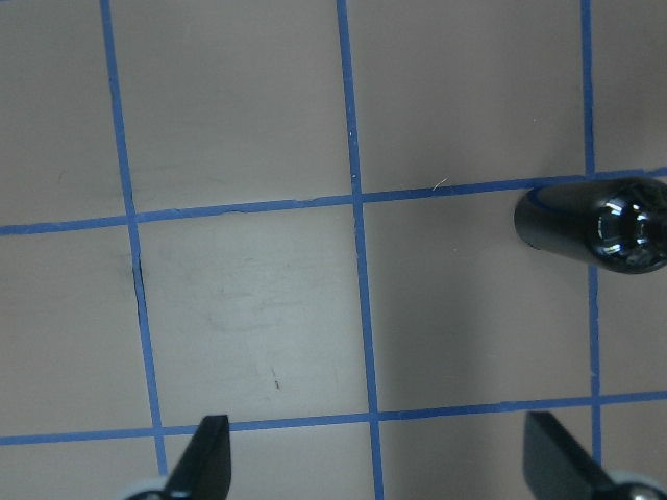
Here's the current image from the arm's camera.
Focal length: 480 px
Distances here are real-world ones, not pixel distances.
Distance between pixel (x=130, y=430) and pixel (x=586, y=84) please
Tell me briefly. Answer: Looks like 60.9 cm.
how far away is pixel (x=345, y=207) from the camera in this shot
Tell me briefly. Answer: Around 50.5 cm.
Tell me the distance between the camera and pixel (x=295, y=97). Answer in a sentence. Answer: I'd estimate 49.5 cm.
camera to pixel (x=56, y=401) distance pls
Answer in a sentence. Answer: The depth is 53.5 cm.
